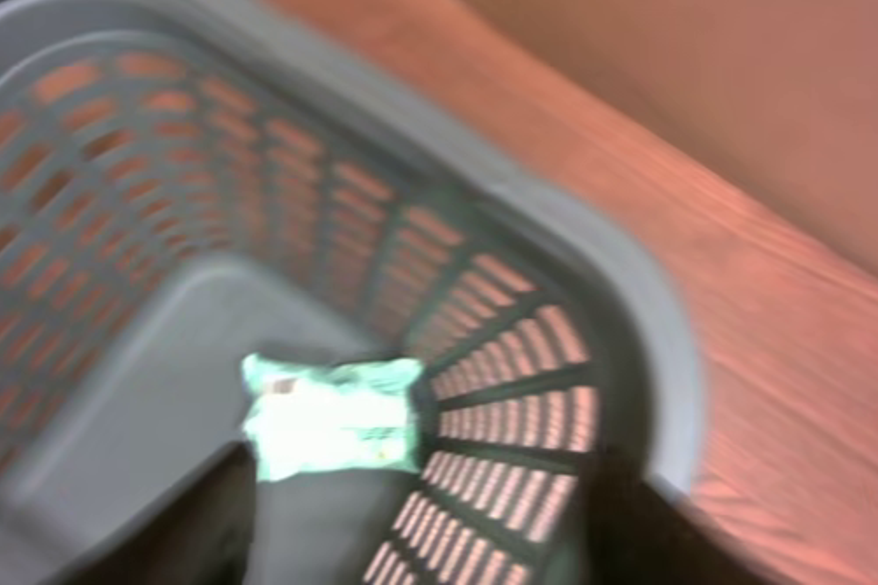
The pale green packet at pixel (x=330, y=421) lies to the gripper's left.
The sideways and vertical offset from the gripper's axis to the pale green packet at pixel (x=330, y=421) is 5.7 cm left and 19.6 cm down.
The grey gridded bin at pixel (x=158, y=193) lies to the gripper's left.
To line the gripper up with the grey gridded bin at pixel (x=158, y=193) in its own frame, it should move 14.6 cm left and 3.2 cm down.
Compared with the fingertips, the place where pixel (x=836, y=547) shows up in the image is lower.
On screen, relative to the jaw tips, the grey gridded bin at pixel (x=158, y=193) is higher.
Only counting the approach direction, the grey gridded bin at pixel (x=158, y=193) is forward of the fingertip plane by 24.3 cm.
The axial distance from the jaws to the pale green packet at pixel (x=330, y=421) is 23.9 cm.
